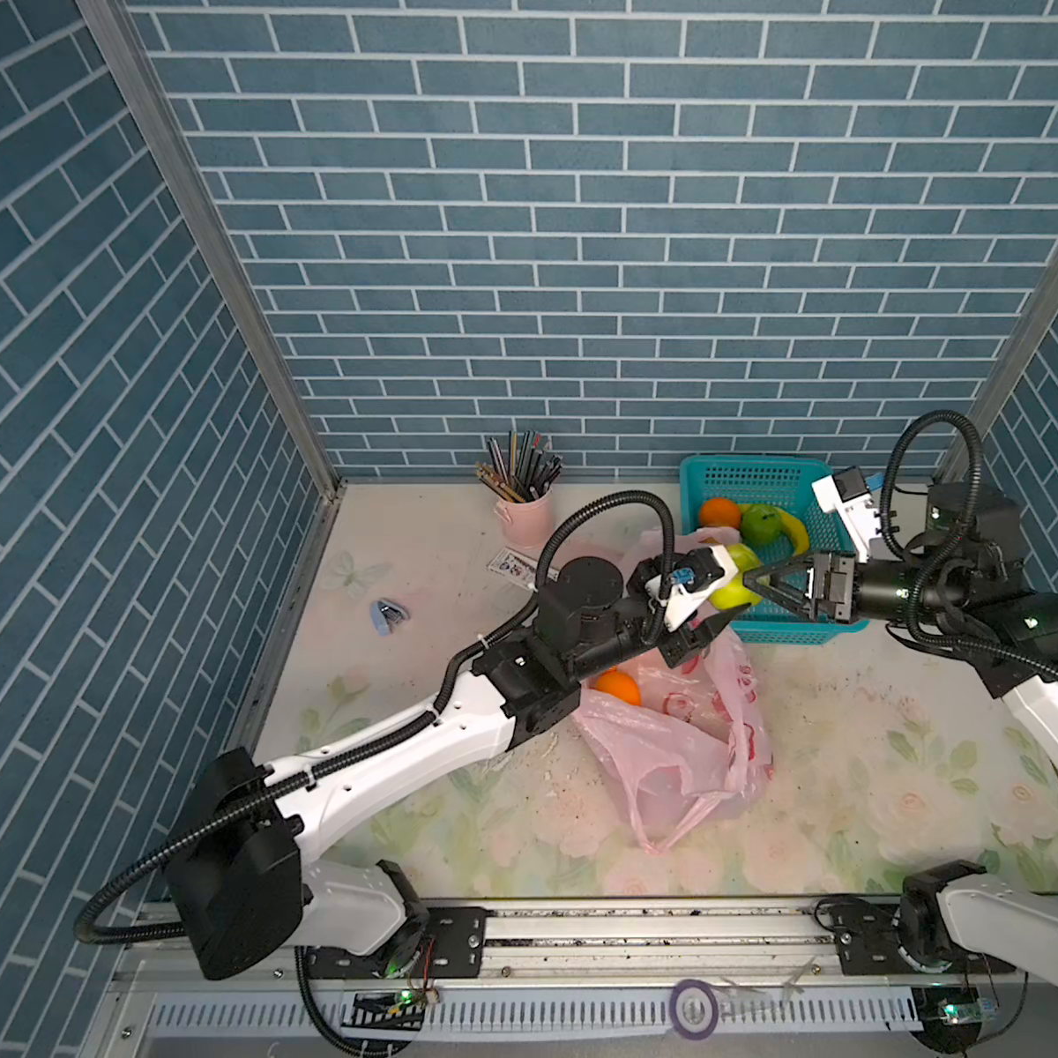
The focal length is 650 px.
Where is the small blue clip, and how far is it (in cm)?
(385, 614), 102.2 cm
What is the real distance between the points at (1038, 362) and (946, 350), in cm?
13.4
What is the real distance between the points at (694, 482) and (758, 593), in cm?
53.2
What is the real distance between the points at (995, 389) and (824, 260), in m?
0.40
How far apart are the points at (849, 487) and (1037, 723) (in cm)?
24.7
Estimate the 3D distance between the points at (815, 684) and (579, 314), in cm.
66.8
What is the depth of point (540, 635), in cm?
57.8
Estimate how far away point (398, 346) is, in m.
1.05
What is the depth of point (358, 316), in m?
0.99
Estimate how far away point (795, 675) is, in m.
0.98
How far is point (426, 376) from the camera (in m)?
1.09
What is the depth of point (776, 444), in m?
1.21
